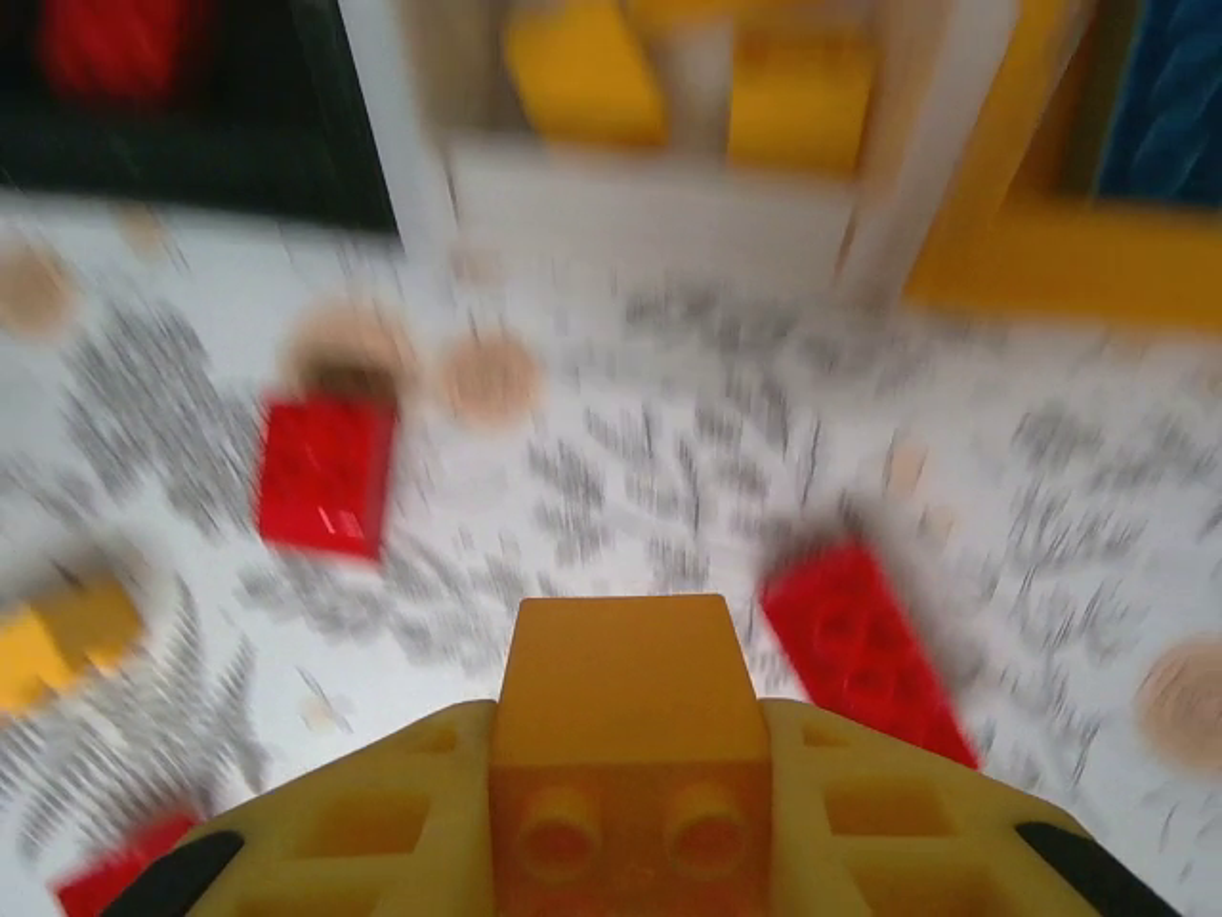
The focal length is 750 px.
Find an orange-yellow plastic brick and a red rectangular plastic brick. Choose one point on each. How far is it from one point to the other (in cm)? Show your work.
Orange-yellow plastic brick: pixel (631, 778), depth: about 7.9 cm
Red rectangular plastic brick: pixel (329, 447), depth: about 20.0 cm
Offset across the image: about 8.7 cm
Depth offset = 20.0 - 7.9 = 12.1 cm
Straight-line distance = sqrt(offset across the image^2 + depth offset^2) = sqrt(8.7^2 + 12.1^2) = 14.9 cm
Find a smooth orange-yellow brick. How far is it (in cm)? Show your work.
Pixel: (575, 58)
Opposite edges: (510, 73), (652, 73)
Apparent size = 652 - 510 = 142 px
Actual size: about 3.7 cm
Distance = focal length * actual size / apparent size = 750 * 3.7 / 142 = 19.5 cm
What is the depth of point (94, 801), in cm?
23.6
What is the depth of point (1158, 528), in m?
0.201
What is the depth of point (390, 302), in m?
0.216
